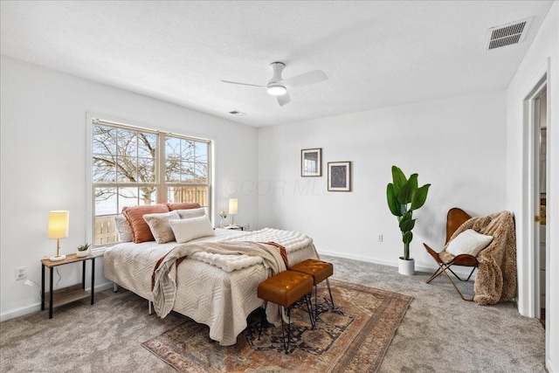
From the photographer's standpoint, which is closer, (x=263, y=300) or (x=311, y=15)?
(x=311, y=15)

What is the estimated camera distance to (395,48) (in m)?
2.53

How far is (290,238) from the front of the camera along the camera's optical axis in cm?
322

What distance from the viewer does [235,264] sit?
87.9 inches

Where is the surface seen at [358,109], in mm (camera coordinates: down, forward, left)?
(-1335, 4570, -1373)

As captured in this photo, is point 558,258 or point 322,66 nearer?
point 558,258

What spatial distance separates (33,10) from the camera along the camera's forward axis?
200cm

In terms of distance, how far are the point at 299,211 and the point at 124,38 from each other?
404cm

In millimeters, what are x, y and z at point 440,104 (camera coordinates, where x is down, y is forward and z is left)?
(-1249, 4004, -2452)

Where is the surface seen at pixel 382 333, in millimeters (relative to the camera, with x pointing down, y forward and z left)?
(1317, 2361, -921)

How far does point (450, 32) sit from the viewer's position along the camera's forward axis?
2.27 metres

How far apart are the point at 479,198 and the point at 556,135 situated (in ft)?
7.23

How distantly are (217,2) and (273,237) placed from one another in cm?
244

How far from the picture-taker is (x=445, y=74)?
314 centimetres

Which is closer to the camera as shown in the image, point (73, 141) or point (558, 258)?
point (558, 258)

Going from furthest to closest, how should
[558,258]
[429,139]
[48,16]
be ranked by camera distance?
[429,139]
[48,16]
[558,258]

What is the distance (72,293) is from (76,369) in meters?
1.40

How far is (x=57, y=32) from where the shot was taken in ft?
7.47

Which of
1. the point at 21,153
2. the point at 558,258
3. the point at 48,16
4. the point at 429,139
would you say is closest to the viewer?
the point at 558,258

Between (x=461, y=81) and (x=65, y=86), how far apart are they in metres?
4.84

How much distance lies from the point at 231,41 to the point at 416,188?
120 inches

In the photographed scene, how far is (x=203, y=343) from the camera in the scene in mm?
2221

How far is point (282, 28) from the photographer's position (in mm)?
2189
